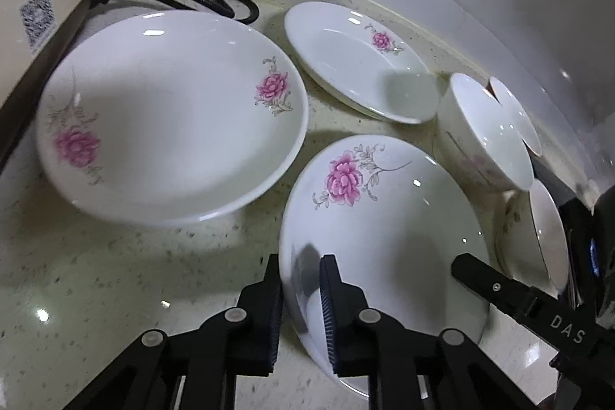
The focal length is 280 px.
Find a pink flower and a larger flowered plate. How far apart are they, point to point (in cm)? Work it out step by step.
Pink flower: at (344, 179), depth ≈ 14.5 cm
Larger flowered plate: at (171, 124), depth ≈ 13.0 cm
Offset in the image plane ≈ 9.5 cm
Depth offset = 14.5 - 13.0 = 1.5 cm
Distance = sqrt(offset in the image plane^2 + depth offset^2) = sqrt(9.5^2 + 1.5^2) = 9.6 cm
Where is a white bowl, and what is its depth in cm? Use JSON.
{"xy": [484, 133], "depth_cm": 21.5}
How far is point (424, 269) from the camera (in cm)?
15.2
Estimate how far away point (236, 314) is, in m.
0.08
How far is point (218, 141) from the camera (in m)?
0.14
